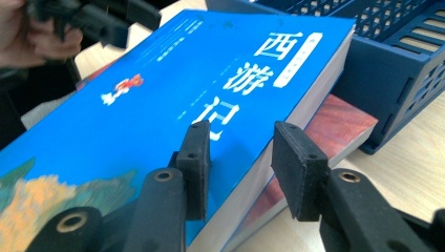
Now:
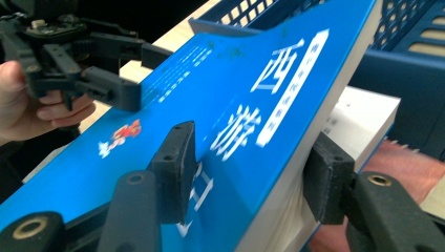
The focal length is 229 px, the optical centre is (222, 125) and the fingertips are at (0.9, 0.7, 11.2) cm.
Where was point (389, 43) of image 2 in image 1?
[382, 34]
